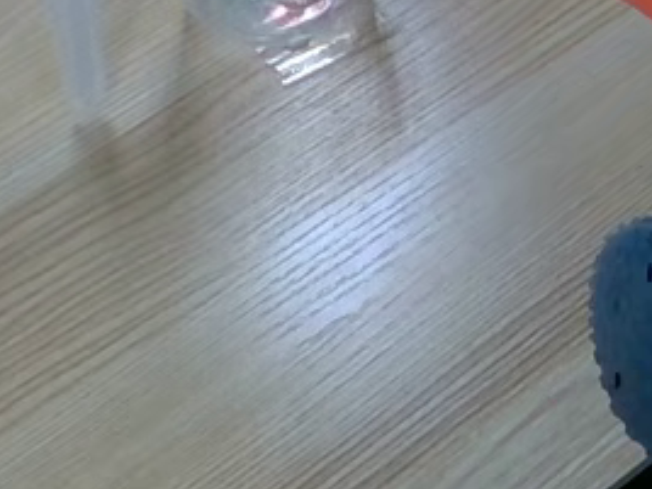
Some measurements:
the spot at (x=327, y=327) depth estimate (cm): 31
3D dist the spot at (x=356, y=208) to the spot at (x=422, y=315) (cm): 5
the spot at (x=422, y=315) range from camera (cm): 31
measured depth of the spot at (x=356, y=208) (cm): 33
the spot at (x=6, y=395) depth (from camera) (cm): 31
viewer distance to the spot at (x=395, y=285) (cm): 32
